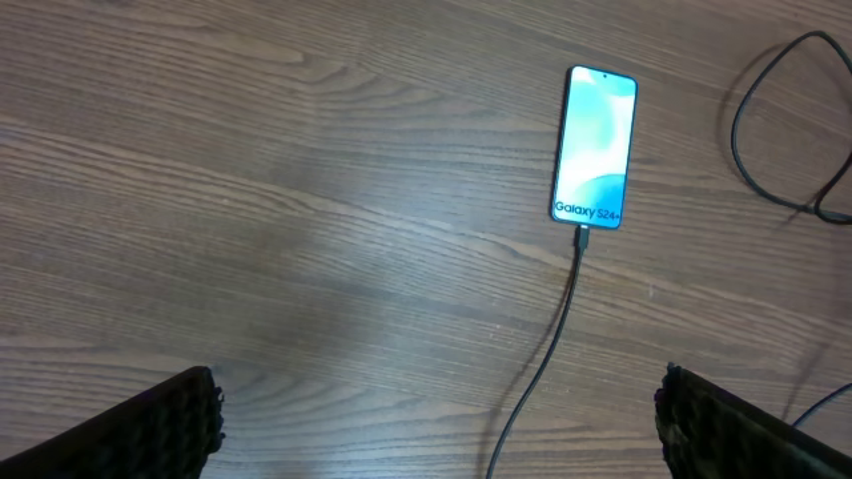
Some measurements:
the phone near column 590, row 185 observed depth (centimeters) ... 42.8
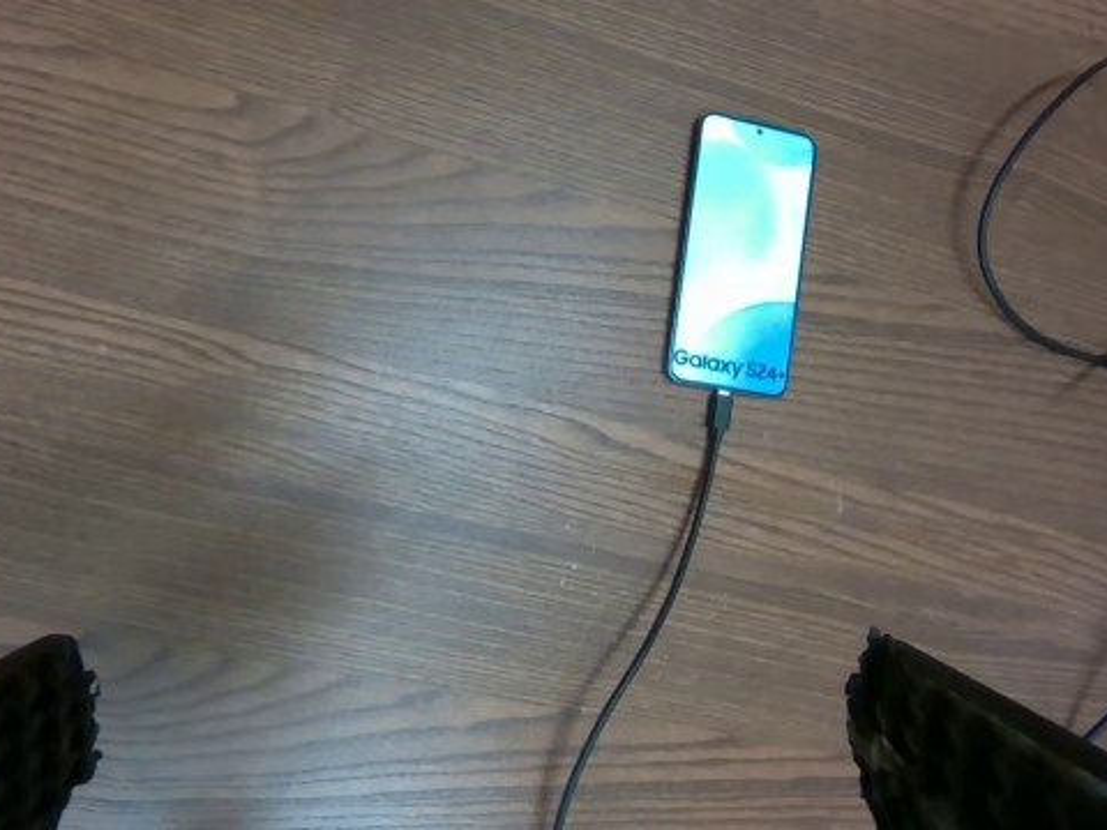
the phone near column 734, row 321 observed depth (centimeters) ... 42.8
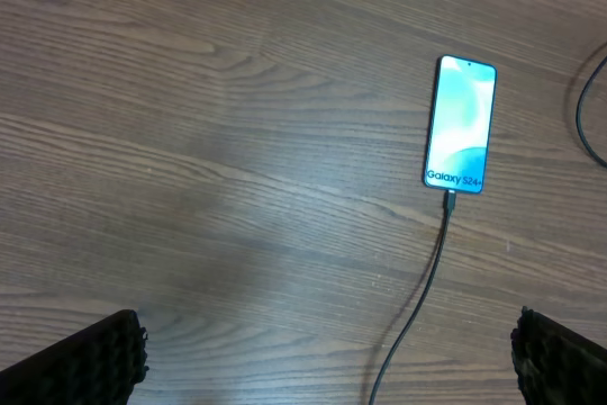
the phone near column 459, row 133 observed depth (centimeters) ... 42.9
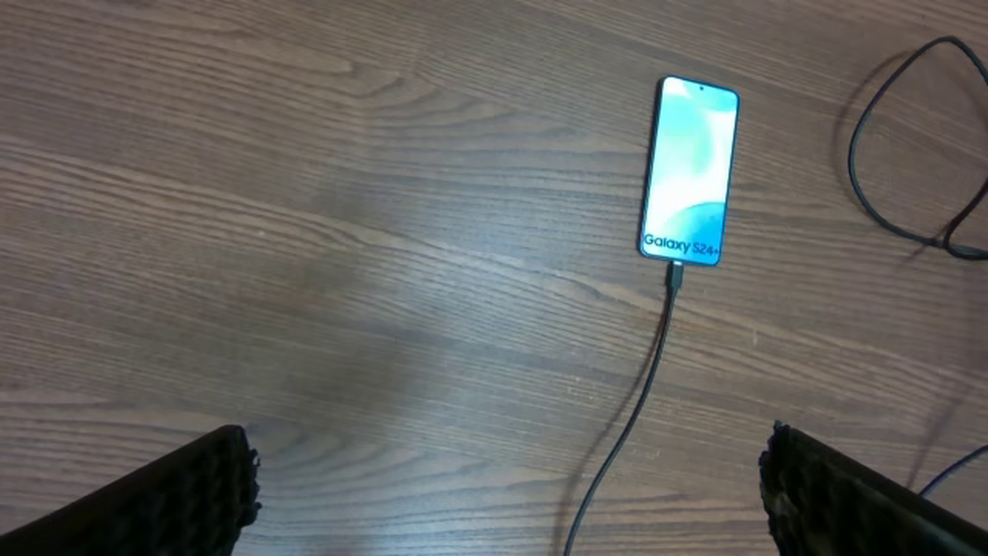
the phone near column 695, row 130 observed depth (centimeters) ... 43.1
